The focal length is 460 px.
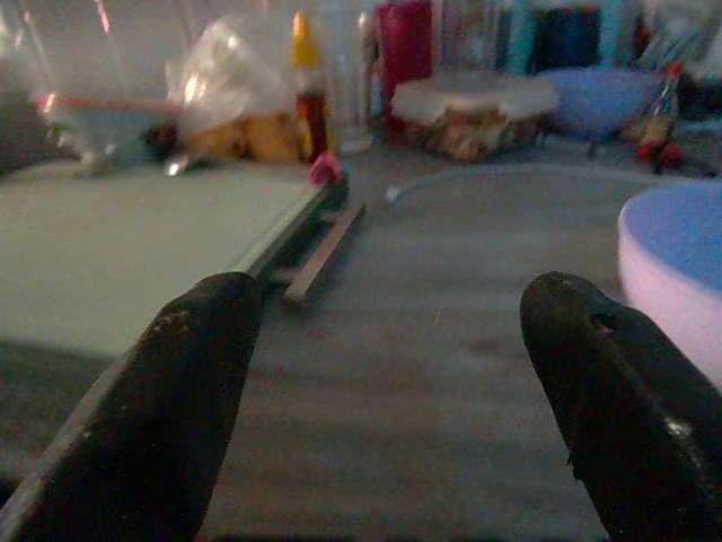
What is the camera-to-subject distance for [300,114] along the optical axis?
0.450m

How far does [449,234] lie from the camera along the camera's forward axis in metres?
0.332

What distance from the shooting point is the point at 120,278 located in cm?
27.2

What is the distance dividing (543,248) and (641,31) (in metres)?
0.431

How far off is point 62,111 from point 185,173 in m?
0.124

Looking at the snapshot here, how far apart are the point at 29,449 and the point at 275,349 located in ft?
0.364

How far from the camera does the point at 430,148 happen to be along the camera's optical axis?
0.492 m

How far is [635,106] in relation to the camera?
0.471 metres

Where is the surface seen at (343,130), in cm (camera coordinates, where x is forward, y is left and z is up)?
(54.6, 2.5, 16.6)

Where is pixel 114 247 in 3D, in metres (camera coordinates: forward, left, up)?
(0.309, 0.169, 0.015)

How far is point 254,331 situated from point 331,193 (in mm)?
286

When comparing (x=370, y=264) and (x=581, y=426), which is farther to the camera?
(x=370, y=264)

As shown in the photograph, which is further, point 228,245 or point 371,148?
point 371,148

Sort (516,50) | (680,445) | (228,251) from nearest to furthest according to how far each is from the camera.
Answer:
(680,445)
(228,251)
(516,50)

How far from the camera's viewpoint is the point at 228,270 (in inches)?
10.64

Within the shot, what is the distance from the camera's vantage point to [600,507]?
7.2 centimetres

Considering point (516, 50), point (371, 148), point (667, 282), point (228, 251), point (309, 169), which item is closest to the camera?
point (667, 282)

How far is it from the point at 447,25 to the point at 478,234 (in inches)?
10.20

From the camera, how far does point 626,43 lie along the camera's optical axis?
57.2 cm

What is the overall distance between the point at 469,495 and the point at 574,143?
41.8 cm

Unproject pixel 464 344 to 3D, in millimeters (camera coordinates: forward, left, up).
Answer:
(226, -49, -37)

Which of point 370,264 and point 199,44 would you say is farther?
point 199,44

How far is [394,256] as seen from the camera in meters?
0.309
